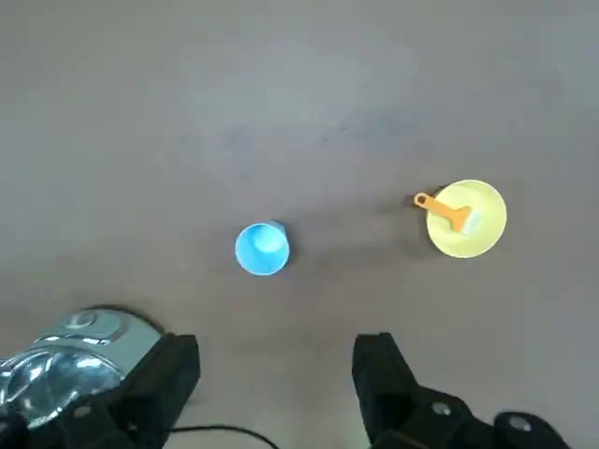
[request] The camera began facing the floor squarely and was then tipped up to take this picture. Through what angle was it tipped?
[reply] 11°
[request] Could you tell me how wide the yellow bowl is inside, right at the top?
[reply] 106 millimeters
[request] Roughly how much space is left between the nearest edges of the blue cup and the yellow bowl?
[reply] 218 millimeters
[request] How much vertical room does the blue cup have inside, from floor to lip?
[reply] 74 millimeters
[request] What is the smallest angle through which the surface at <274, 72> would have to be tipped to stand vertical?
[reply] 90°
